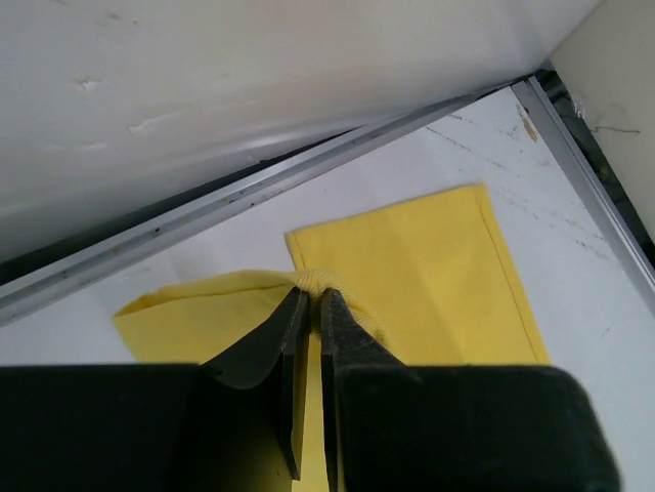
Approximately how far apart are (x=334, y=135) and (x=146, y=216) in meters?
0.212

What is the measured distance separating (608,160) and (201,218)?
46.4cm

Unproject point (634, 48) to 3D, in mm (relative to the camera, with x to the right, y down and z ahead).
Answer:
(298, -199, 389)

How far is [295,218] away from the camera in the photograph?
0.381 m

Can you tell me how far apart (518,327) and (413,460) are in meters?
0.423

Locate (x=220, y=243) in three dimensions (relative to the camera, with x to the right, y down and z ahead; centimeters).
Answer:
(-9.9, -0.8, 36.2)

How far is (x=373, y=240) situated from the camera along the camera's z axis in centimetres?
39.2

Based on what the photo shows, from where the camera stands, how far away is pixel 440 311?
39.1cm

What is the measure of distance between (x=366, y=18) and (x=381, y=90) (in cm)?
11.1

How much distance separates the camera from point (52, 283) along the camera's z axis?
337mm

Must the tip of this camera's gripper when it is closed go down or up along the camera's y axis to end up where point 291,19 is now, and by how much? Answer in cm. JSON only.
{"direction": "up", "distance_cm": 15.3}

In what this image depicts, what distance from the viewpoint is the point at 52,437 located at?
0.100 ft

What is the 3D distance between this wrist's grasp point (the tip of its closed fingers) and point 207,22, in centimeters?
16.1

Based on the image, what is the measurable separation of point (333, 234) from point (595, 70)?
0.341 metres

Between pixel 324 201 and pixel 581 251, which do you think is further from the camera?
pixel 581 251

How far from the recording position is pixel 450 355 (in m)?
0.384

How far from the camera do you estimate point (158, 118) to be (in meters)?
0.269

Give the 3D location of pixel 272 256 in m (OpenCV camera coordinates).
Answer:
(-0.053, 0.004, 0.369)

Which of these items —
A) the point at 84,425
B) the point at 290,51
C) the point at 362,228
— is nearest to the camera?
the point at 84,425

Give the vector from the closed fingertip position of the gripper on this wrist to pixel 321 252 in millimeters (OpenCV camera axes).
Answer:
(-2, -15, 229)

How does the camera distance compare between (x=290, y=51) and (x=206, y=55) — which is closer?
(x=206, y=55)

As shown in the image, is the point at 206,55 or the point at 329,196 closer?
the point at 206,55

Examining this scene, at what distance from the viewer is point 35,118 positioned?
221 millimetres

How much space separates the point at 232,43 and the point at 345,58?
9.4 cm

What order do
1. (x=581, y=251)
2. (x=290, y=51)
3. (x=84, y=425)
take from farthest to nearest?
(x=581, y=251)
(x=290, y=51)
(x=84, y=425)

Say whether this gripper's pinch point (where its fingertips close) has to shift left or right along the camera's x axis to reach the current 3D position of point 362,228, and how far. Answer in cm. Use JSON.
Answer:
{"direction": "right", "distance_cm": 3.8}

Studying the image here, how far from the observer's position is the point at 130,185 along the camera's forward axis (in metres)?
0.340
